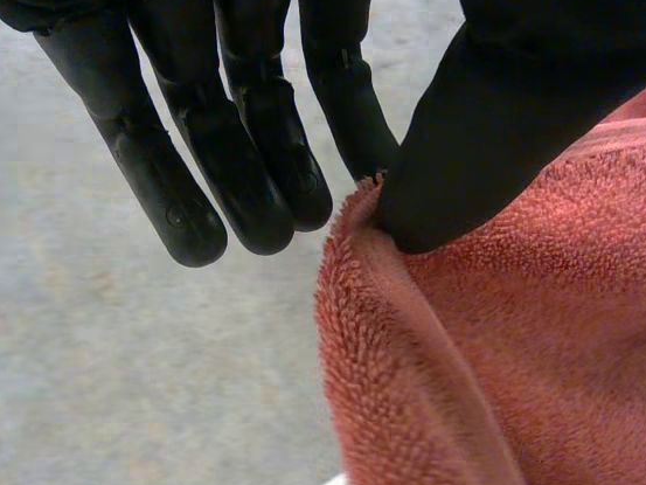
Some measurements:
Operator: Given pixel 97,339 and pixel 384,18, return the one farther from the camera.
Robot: pixel 384,18
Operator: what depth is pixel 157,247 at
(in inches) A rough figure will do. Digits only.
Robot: 26
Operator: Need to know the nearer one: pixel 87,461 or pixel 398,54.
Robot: pixel 87,461
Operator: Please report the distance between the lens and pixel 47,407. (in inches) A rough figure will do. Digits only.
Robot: 24
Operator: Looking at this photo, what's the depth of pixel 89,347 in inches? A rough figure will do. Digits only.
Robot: 25
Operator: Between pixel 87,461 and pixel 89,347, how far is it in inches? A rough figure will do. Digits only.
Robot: 6
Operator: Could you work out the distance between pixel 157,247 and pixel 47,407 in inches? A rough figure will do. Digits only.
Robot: 10
